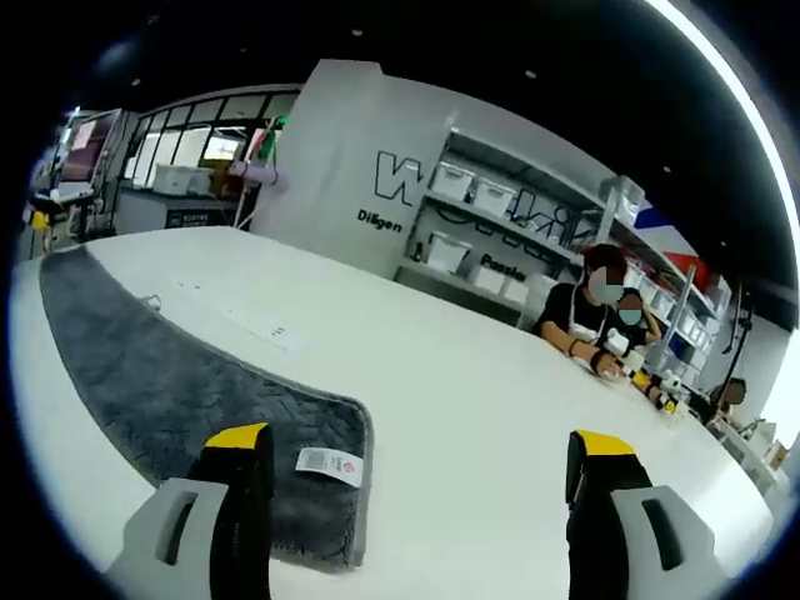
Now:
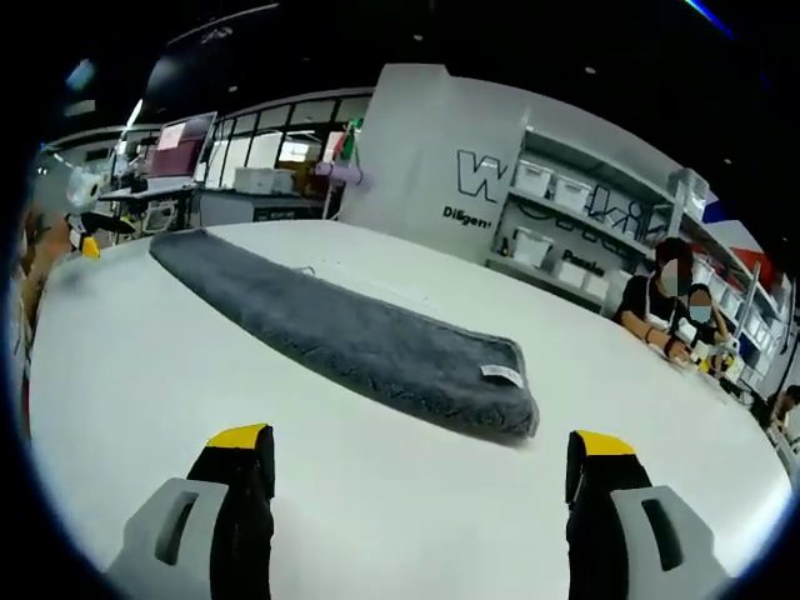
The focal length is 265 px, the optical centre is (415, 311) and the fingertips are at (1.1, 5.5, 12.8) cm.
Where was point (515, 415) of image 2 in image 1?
[326, 541]
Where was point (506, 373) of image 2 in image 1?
[334, 463]
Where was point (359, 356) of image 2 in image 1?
[149, 437]
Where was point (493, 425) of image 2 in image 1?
[294, 556]
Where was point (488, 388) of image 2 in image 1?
[301, 488]
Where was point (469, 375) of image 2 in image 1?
[282, 465]
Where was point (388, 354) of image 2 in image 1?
[182, 433]
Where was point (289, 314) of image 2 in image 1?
[105, 370]
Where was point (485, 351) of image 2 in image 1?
[321, 419]
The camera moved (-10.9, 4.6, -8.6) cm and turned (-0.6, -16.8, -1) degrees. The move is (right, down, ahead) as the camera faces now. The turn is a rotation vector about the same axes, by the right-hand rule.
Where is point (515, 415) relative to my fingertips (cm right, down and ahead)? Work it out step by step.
In image 1: (326, 541)
Lens distortion: too large to triangulate
Depth by eye ≈ 20.0 cm
Right of the camera ≈ 8.5 cm
Down from the camera ≈ 8.8 cm
Offset = (right, down, depth) − fingertips = (8.5, 8.8, 20.0) − (1.1, 5.5, 12.8) = (7.4, 3.3, 7.2) cm
Between the fingers? no
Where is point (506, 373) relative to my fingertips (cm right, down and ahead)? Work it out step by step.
In image 1: (334, 463)
Lens distortion: too large to triangulate
Depth by eye ≈ 26.4 cm
Right of the camera ≈ 9.7 cm
Down from the camera ≈ 6.5 cm
Offset = (right, down, depth) − fingertips = (9.7, 6.5, 26.4) − (1.1, 5.5, 12.8) = (8.6, 1.0, 13.6) cm
Between the fingers? no
